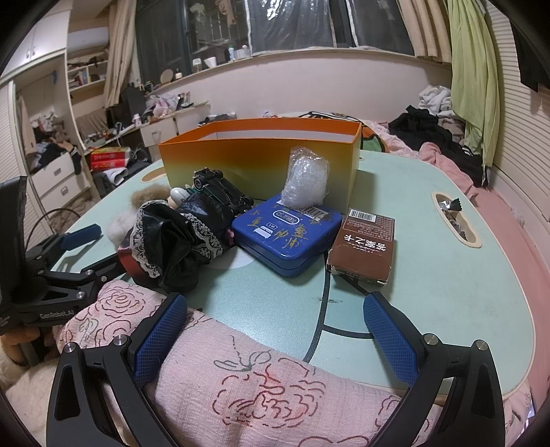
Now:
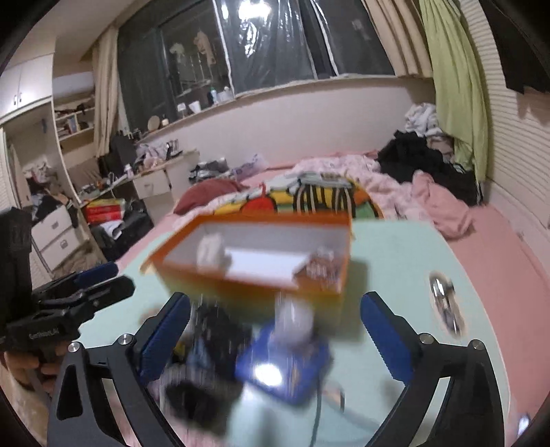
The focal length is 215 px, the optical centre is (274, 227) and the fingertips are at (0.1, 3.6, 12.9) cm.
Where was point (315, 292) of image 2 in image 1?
[329, 152]
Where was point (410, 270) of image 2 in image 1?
[416, 188]
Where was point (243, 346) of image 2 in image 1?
[243, 209]
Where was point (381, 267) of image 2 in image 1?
[388, 181]
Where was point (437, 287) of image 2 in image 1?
[443, 203]
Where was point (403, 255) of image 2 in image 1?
[410, 176]
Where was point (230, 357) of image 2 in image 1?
[228, 212]
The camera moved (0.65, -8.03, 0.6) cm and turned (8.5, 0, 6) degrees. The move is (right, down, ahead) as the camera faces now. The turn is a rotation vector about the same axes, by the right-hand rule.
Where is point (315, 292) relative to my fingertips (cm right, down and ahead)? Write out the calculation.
In image 1: (329, 152)
Lens distortion: too large to triangulate
Estimated depth ≈ 15.1 cm
Right of the camera ≈ 3.1 cm
Down from the camera ≈ 4.7 cm
From the fingertips = (right, down, depth) − fingertips = (3.1, 4.7, 15.1) − (0.1, 3.6, 12.9) = (3.0, 1.1, 2.2) cm
Between the fingers? no
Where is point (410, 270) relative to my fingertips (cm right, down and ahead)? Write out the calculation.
In image 1: (416, 188)
Lens distortion: too large to triangulate
Estimated depth ≈ 20.2 cm
Right of the camera ≈ 15.3 cm
Down from the camera ≈ 4.7 cm
From the fingertips = (right, down, depth) − fingertips = (15.3, 4.7, 20.2) − (0.1, 3.6, 12.9) = (15.2, 1.1, 7.3) cm
Between the fingers? no
